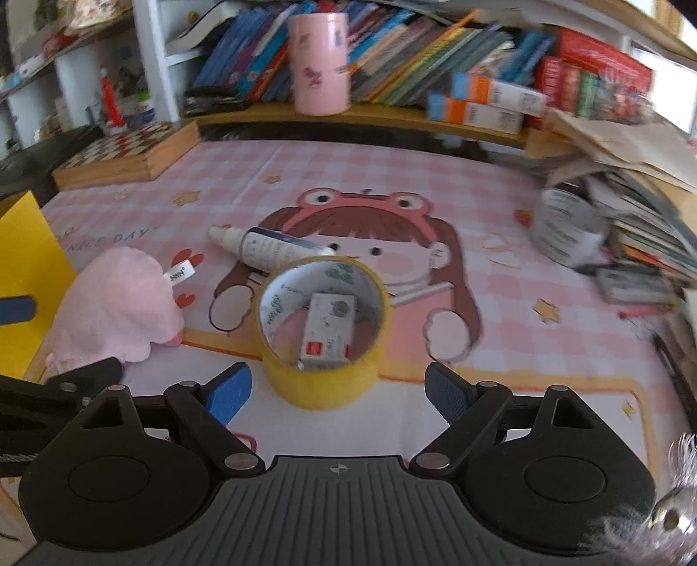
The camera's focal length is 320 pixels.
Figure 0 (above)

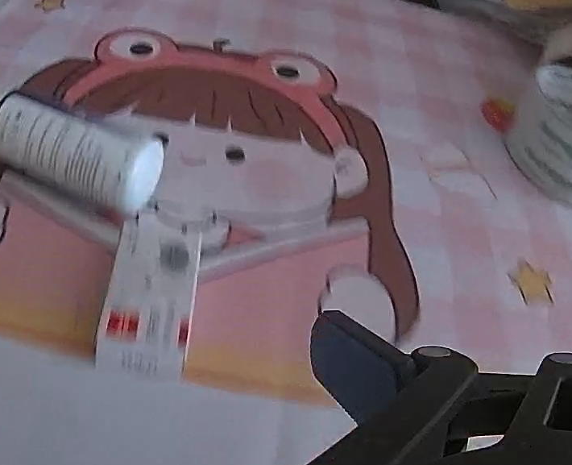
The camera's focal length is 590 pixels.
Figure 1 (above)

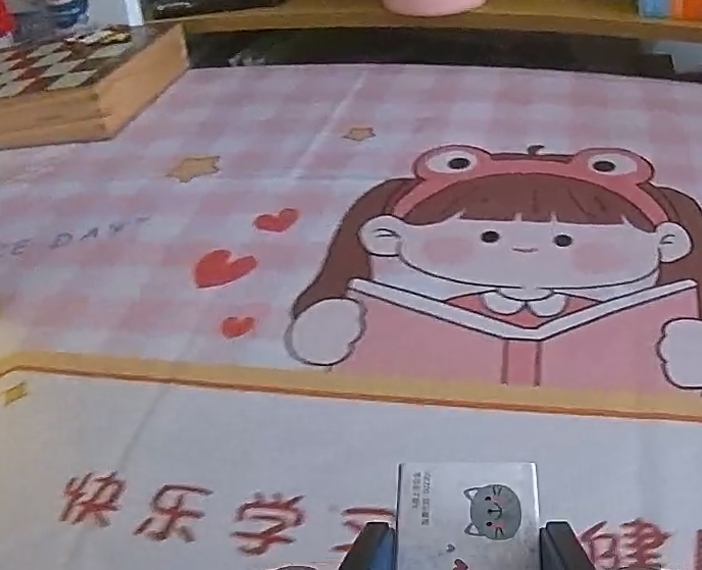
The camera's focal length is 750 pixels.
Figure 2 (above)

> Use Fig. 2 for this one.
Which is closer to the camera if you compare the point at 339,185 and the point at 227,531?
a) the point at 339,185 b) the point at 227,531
b)
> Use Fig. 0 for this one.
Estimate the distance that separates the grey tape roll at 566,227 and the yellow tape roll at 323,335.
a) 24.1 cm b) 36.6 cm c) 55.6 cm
a)
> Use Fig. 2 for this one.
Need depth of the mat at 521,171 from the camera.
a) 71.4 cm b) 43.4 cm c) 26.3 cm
b)
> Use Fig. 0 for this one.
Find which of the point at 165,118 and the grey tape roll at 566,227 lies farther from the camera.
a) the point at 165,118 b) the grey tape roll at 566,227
a)
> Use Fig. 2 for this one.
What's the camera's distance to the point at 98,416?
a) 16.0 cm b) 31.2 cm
b)
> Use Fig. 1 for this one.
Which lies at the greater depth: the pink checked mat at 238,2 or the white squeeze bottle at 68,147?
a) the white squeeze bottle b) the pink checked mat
b)
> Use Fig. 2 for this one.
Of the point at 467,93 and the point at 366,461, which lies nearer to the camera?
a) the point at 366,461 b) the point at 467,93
a)
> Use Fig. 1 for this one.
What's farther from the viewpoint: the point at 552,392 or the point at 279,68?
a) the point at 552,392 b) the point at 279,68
b)
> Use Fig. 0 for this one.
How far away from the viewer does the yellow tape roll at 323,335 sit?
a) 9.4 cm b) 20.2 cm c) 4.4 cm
b)
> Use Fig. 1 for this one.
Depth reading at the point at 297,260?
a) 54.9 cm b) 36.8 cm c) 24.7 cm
c)
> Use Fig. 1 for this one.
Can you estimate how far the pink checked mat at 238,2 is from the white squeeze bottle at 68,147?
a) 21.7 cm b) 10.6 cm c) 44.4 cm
a)
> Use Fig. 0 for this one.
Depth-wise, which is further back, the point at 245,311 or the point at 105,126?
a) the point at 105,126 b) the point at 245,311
a)
